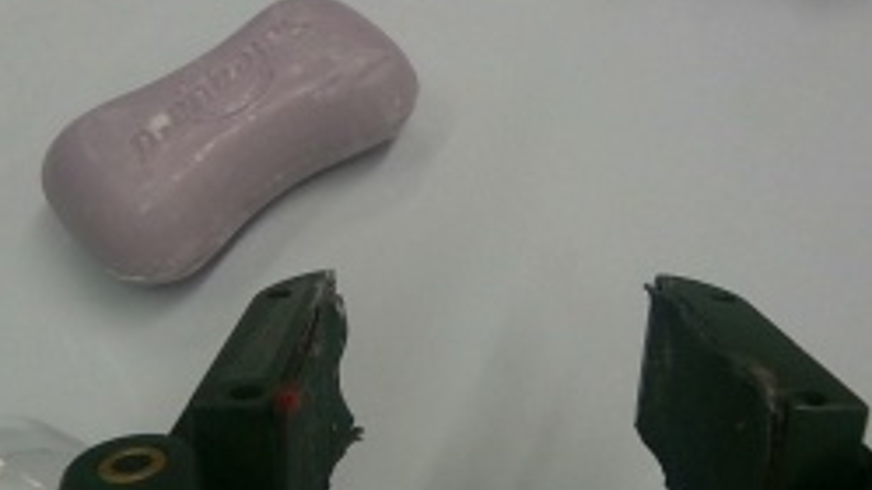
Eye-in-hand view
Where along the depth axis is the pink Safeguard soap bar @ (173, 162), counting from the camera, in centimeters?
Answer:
17.0 centimeters
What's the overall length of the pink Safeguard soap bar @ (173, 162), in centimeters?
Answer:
8.9 centimeters
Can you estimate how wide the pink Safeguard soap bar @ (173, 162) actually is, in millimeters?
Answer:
37 millimeters
